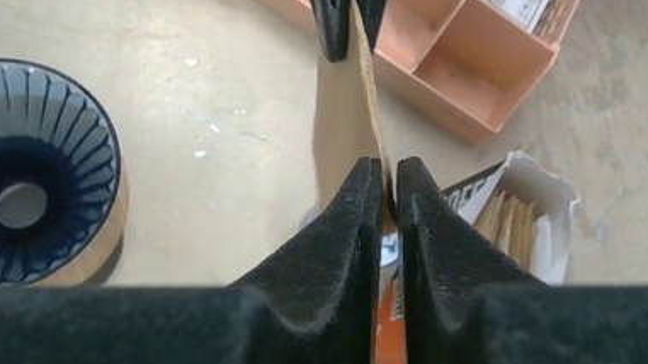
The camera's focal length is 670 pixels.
Before grasping the filter @ [343, 128], should you move the gripper right? Return JSON.
Answer:
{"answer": false}
Tool tip moves 0.008 m along its heading. Still short of the filter @ [343, 128] afterwards? Return JSON.
Answer:
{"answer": true}
